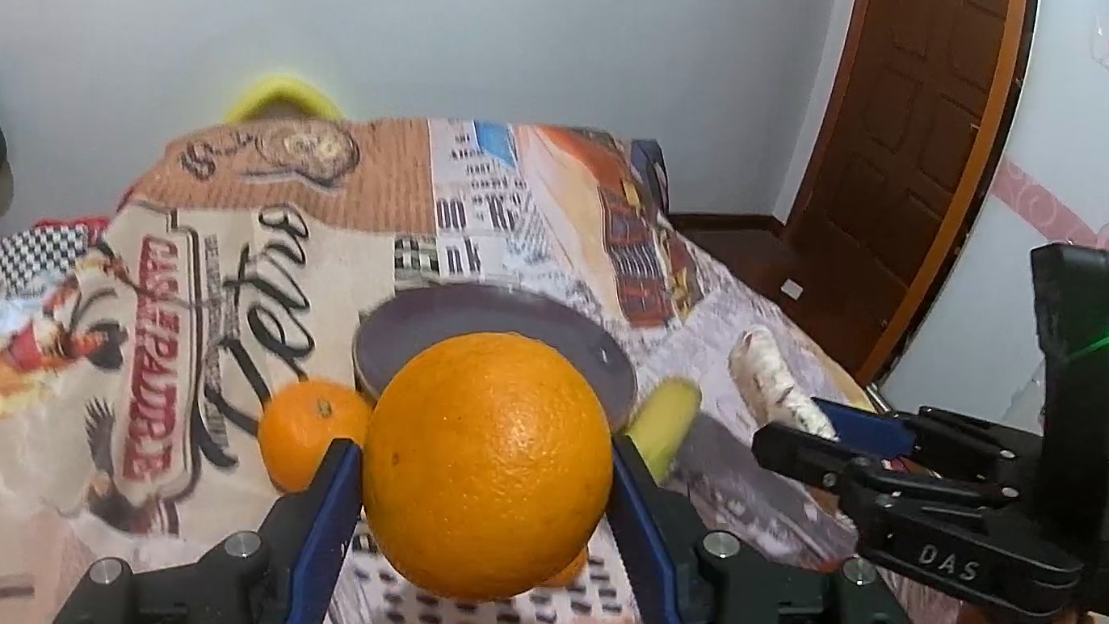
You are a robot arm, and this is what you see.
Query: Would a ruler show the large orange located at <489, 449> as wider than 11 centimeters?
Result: no
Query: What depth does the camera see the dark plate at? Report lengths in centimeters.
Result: 37.3
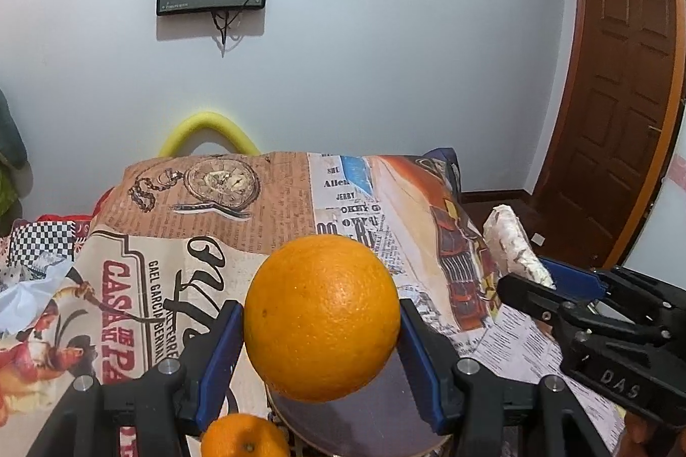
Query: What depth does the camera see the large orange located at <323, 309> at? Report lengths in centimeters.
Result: 9.0
